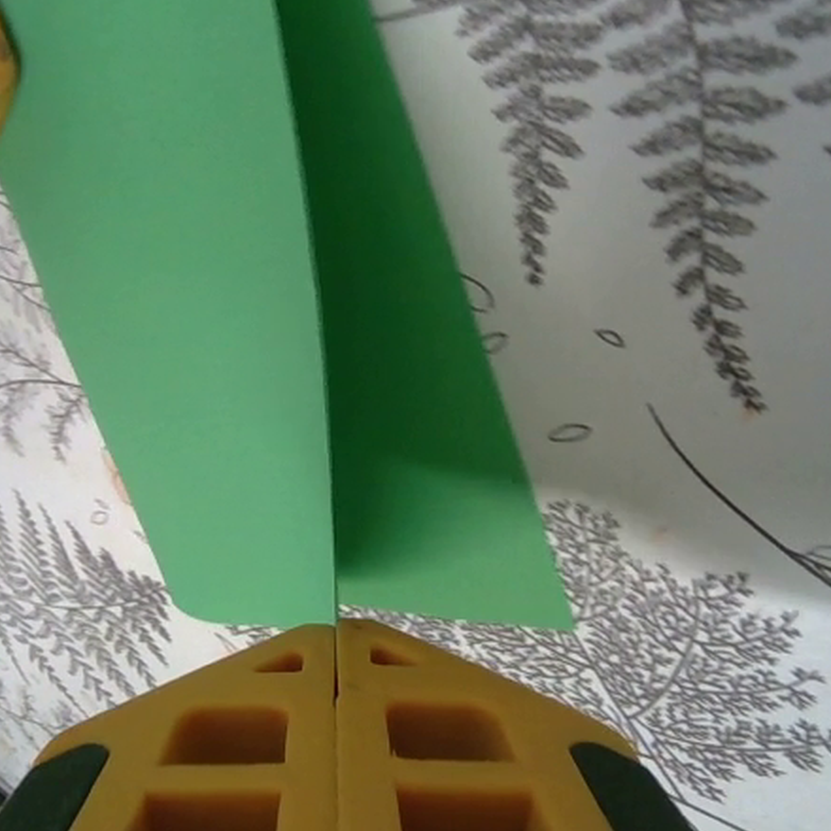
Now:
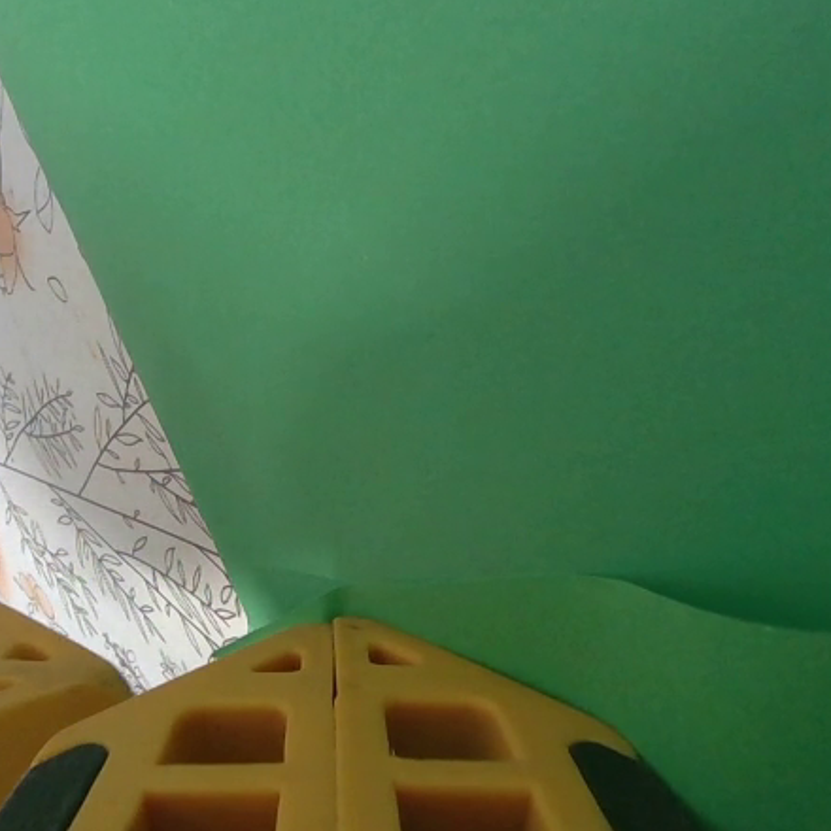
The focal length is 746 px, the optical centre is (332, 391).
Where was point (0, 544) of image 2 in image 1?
out of view
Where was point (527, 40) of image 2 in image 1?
out of view
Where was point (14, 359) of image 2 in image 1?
out of view
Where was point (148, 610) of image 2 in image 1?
out of view
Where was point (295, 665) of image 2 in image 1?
on the gripper
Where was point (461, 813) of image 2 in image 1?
on the gripper
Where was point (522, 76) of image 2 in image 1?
out of view
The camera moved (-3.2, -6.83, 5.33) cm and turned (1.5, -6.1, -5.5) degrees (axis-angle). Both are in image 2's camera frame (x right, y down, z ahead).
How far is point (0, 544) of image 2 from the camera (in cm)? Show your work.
In image 1: out of view, so can't triangulate
Estimated depth ≈ 20.2 cm
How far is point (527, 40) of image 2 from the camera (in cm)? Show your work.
In image 1: out of view, so can't triangulate
Estimated depth ≈ 5.2 cm
